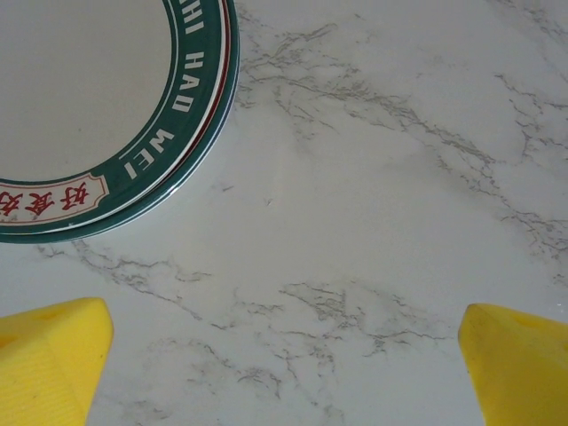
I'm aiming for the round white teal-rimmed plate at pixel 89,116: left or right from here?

left

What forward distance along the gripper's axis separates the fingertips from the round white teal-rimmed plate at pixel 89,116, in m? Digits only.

0.105

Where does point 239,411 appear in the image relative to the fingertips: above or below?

below

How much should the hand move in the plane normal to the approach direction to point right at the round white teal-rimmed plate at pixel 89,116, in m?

left 0.101, then up 0.029

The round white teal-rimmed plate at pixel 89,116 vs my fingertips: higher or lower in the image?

higher

